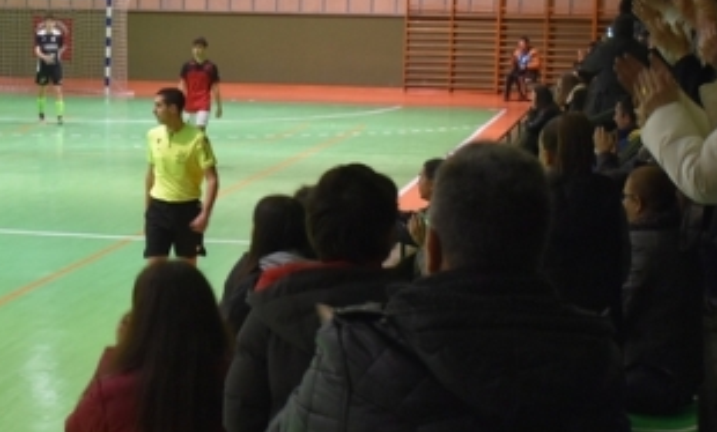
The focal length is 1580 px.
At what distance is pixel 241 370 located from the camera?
4127 mm

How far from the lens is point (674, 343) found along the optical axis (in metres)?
7.92

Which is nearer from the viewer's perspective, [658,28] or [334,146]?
[658,28]

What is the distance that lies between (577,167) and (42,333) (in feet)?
18.1

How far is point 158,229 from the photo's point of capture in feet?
42.7

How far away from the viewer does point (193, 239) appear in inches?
515

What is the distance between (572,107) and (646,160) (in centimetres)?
435

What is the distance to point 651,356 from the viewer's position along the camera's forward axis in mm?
7859

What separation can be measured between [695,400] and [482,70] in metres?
31.6

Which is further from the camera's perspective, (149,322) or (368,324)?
(149,322)

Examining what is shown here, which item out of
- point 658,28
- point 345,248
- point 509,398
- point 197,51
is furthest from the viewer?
point 197,51

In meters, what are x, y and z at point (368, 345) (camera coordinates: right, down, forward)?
(0.02, 0.25, 3.11)

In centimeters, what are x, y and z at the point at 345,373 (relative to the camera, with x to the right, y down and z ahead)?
(-3, 31, 312)

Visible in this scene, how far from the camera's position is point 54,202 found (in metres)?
19.0

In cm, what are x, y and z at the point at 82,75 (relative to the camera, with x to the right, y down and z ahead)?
(-709, -364, 4027)

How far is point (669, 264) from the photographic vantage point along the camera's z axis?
8091mm

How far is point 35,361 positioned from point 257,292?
716 centimetres

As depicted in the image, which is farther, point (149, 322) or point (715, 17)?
point (715, 17)

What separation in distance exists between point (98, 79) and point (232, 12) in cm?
383

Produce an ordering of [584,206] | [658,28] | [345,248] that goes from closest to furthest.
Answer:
[345,248]
[658,28]
[584,206]

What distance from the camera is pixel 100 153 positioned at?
24.3m

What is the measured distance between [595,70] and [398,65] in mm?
25595

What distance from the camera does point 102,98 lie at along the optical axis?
118ft
